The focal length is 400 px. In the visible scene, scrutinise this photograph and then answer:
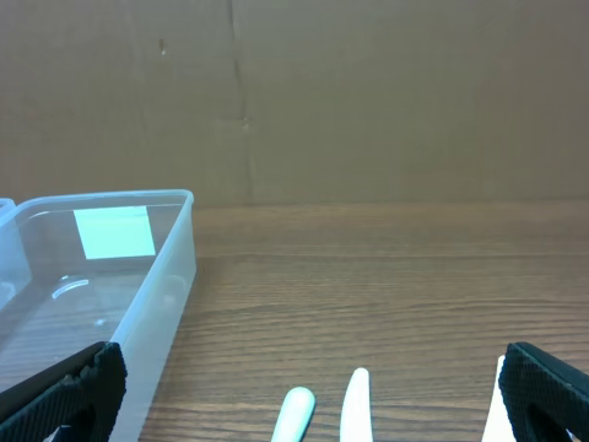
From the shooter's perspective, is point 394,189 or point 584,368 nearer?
point 584,368

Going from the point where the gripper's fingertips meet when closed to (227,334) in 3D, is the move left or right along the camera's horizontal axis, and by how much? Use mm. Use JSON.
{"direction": "left", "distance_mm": 66}

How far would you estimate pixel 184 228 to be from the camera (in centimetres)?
39.6

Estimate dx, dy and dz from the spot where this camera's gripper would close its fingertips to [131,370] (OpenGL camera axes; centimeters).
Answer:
(-10.8, -6.2, -16.6)

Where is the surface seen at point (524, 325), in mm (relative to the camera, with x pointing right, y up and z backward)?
(213, -97, -360)

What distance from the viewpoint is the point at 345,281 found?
443 millimetres

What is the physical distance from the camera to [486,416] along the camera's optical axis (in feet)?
0.92

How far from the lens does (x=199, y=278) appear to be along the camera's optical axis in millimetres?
467

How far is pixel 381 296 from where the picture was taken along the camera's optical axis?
0.41 m

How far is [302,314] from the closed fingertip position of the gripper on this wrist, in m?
0.31

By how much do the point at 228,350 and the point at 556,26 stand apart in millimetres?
566

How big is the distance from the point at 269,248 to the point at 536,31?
453 mm

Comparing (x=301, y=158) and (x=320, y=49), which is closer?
(x=320, y=49)

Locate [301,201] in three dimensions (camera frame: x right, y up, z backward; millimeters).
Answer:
(11, 30, -637)

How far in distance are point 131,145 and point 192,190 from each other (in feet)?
0.36

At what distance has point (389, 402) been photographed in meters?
0.30

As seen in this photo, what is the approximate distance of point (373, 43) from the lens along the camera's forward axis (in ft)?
1.74

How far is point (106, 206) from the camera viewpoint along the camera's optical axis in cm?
44.6

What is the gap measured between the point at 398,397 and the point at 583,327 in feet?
0.64

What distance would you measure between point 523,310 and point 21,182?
0.73 meters

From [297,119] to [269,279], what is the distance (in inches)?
9.80

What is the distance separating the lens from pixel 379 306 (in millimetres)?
401

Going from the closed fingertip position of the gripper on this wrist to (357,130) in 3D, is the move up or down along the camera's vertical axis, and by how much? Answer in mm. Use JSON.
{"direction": "up", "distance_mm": 167}

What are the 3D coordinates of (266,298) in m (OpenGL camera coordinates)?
(-0.029, -0.083, -0.424)

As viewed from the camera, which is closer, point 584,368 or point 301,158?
point 584,368

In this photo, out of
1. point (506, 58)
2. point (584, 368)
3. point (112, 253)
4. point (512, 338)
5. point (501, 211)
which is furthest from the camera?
point (501, 211)

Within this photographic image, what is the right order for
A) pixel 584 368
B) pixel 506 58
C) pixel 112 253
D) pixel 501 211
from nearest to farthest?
pixel 584 368 < pixel 112 253 < pixel 506 58 < pixel 501 211
